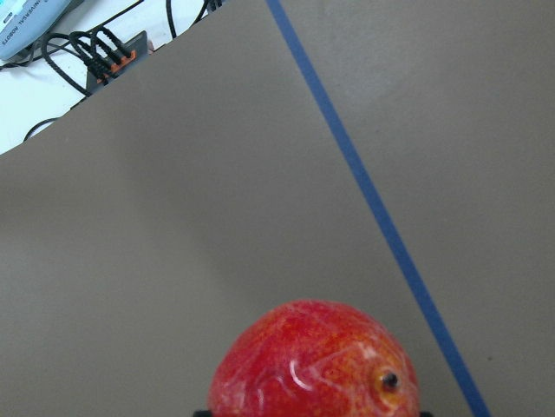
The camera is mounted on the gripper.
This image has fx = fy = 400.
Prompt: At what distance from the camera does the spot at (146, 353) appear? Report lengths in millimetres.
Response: The depth is 335 millimetres.

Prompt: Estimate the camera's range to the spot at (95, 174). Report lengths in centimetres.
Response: 37.4 centimetres from the camera.

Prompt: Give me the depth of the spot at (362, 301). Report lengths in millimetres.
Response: Somewhere near 289 millimetres.

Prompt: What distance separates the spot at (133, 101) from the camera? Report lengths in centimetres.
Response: 37.0 centimetres from the camera.

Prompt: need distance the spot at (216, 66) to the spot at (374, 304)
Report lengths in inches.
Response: About 9.3 inches.

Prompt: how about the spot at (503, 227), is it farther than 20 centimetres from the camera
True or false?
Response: True.

